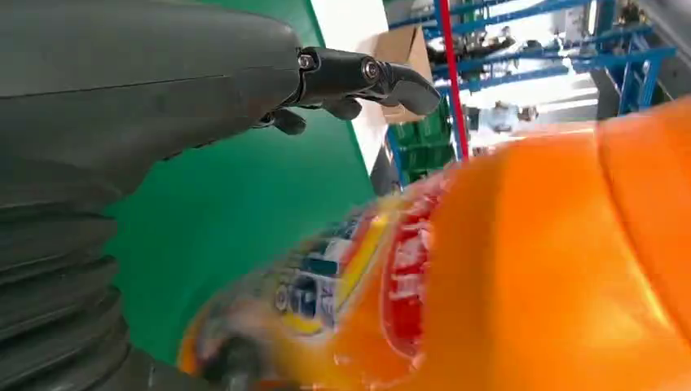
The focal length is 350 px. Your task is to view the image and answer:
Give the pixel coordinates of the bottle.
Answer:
(529,268)

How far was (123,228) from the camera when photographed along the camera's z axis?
0.320 m

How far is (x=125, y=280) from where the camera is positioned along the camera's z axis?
319 mm

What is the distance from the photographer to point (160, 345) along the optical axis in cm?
34.9
